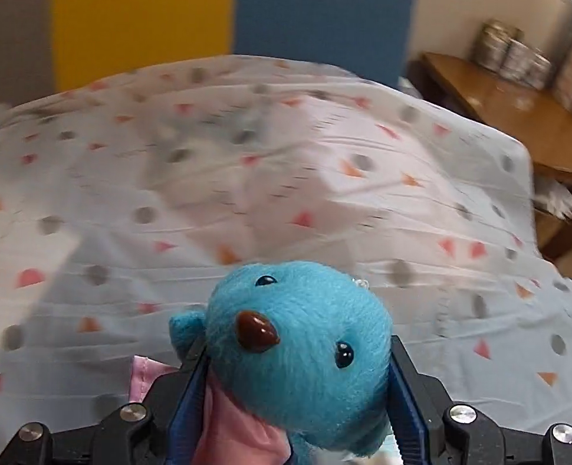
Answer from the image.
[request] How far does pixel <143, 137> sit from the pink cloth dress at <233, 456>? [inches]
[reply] The distance is about 23.0 in.
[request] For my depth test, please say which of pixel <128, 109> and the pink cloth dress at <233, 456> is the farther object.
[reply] Pixel <128, 109> lies farther out.
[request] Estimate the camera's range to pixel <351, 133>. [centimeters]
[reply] Maybe 50.3 cm.
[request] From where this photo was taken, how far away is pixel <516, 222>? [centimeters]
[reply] Approximately 57.5 cm.
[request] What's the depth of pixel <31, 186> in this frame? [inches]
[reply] Pixel <31, 186> sits about 16.5 in away.
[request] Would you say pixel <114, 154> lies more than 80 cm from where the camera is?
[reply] no
